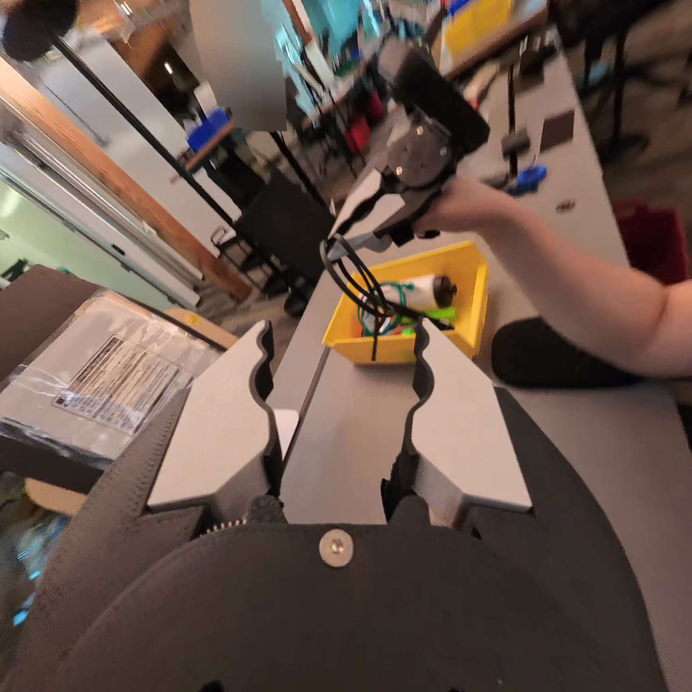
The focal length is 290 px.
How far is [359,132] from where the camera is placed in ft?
13.568

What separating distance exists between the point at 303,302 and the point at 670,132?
227.6cm

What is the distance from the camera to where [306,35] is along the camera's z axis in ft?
15.817

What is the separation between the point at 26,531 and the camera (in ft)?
8.318

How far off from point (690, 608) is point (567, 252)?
346 mm

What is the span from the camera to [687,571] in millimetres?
266

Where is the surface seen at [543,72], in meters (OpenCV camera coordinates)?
(0.728, -1.010, 1.071)

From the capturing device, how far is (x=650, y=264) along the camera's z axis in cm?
103.2

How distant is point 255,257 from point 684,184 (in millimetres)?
2684

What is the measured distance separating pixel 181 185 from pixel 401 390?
5752mm

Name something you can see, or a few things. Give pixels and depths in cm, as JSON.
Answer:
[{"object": "yellow bin", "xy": [468, 269], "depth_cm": 57.9}, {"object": "white roll", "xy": [423, 290], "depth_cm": 58.2}, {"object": "grey table", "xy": [337, 430], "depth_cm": 58.3}]

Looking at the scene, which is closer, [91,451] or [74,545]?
[74,545]

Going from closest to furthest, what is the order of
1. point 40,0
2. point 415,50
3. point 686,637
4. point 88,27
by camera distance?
1. point 415,50
2. point 686,637
3. point 40,0
4. point 88,27

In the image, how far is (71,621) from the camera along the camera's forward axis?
0.149 feet

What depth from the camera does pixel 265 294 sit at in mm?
2847

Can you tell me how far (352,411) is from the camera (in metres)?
0.591

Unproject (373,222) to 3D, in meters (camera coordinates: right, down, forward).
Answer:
(0.028, -0.125, 0.295)

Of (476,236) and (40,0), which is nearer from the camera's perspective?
(476,236)
